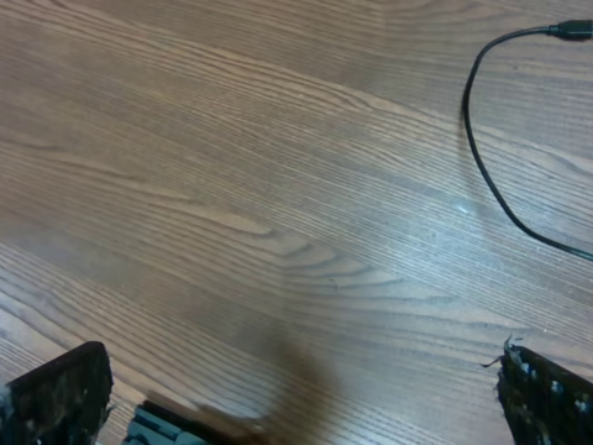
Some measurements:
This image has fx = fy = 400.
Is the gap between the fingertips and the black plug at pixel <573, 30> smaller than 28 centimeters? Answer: no
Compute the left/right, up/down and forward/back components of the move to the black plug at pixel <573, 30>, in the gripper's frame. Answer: 25.2 centimeters to the right, 7.1 centimeters up, 34.9 centimeters forward
